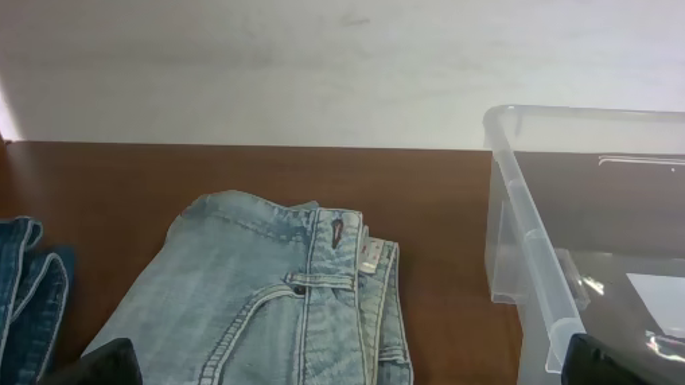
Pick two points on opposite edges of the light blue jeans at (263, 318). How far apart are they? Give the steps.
Real size ≈ 19.7 cm
Opposite edges: (111, 318), (401, 318)
Size in pixels = 401 − 111 = 290 px
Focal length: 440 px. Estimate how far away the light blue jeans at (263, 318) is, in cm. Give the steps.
Depth = focal length × real size ÷ size in pixels = 440 × 19.7 ÷ 290 = 29.9 cm
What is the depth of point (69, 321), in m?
0.338
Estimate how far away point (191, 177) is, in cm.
55.7
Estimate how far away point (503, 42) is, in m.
0.552
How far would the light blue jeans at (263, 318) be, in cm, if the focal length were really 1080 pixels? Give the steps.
Depth = focal length × real size ÷ size in pixels = 1080 × 19.7 ÷ 290 = 73.4 cm
